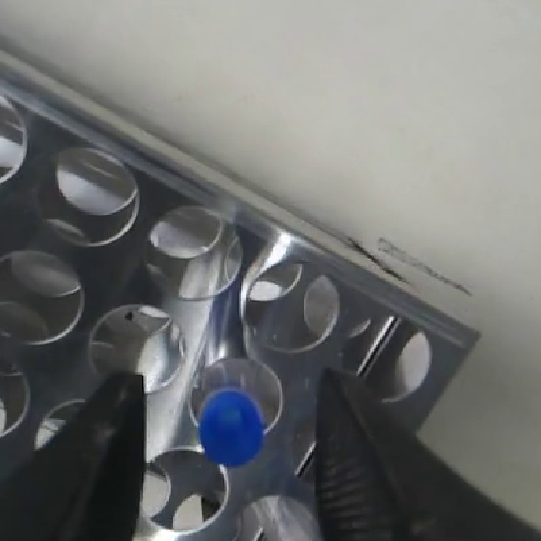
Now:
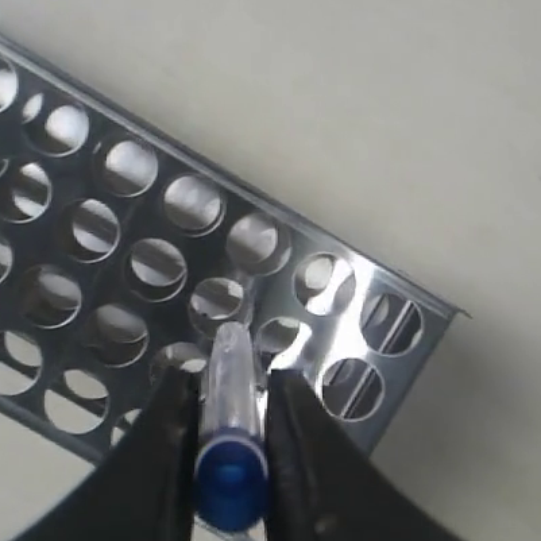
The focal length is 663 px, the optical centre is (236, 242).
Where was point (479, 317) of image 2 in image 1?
[479, 298]
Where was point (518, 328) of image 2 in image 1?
[526, 308]
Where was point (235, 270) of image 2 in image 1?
[158, 295]
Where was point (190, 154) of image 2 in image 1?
[77, 116]
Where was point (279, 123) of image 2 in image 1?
[222, 51]
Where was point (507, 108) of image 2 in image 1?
[524, 25]
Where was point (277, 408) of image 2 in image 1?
on the gripper
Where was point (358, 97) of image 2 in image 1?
[328, 13]
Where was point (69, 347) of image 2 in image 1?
out of view
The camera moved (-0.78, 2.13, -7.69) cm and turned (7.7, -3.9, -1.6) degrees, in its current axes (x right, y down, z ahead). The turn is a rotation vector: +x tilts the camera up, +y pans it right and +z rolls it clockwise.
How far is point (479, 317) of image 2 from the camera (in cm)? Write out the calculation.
Match in image 1: (479, 298)
Lens distortion: small
Corrected for the turn = (479, 298) rotated by (-7.7, 3.9, 1.6) degrees = (535, 400)
Disparity in y = 400 − 317 = 83 px
Pixels from centre = 400 − 242 = 158 px
Depth = (focal length × move down − pixels from centre × move ahead) / disparity = (663 × 2.13 − 158 × (-7.69)) / 83 = (1412.19 − (-1215.02)) / 83 = 2627.21 / 83 = 31.7 cm
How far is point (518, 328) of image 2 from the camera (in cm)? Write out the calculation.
Match in image 1: (526, 308)
Lens distortion: small
Corrected for the turn = (526, 308) rotated by (-7.7, 3.9, 1.6) degrees = (586, 413)
Disparity in y = 413 − 328 = 85 px
Pixels from centre = 413 − 242 = 171 px
Depth = (focal length × move down − pixels from centre × move ahead) / disparity = (663 × 2.13 − 171 × (-7.69)) / 85 = (1412.19 − (-1314.99)) / 85 = 2727.18 / 85 = 32.1 cm
